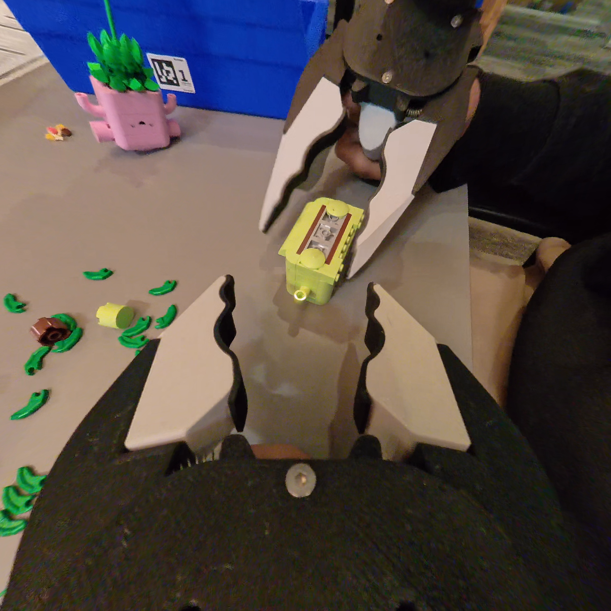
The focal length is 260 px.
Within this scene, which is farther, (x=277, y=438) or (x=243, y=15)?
(x=243, y=15)

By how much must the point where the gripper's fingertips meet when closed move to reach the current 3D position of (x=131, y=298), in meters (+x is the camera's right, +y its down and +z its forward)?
(-0.126, 0.010, 0.032)

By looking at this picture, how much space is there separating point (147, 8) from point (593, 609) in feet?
1.624

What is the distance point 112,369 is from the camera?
0.162 m

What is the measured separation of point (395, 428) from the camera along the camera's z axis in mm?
65

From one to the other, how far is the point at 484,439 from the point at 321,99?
0.193 m

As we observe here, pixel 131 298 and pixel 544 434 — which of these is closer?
pixel 544 434

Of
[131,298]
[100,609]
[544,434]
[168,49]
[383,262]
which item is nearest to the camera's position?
[100,609]

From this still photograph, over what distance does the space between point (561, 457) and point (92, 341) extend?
0.284 metres

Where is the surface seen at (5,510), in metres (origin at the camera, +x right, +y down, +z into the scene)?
(-0.148, 0.102, 0.127)

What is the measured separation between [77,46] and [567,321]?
1.625 ft

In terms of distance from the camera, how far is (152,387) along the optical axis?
0.239 feet

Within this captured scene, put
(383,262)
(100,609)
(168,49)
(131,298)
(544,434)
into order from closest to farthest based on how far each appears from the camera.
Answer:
1. (100,609)
2. (544,434)
3. (131,298)
4. (383,262)
5. (168,49)

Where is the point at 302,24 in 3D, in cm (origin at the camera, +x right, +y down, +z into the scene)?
(-0.3, -24.3, 22.1)

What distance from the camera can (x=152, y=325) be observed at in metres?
0.176

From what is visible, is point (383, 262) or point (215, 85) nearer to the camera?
point (383, 262)

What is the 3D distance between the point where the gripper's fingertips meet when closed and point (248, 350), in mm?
62

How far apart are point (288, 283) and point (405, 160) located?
106 millimetres

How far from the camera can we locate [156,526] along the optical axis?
44 millimetres

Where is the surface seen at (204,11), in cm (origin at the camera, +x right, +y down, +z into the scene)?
(-8.7, -25.5, 22.2)

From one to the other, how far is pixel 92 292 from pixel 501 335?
318 mm

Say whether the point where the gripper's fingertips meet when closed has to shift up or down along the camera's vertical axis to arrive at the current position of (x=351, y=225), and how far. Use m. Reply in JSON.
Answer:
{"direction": "up", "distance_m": 0.040}

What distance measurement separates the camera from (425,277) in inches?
8.24

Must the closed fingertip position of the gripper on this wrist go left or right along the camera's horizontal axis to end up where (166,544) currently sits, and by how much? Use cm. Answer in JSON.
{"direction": "left", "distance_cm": 2.3}

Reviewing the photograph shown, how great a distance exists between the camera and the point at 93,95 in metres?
0.301

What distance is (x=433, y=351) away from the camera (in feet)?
0.283

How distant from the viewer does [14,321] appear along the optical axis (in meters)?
0.172
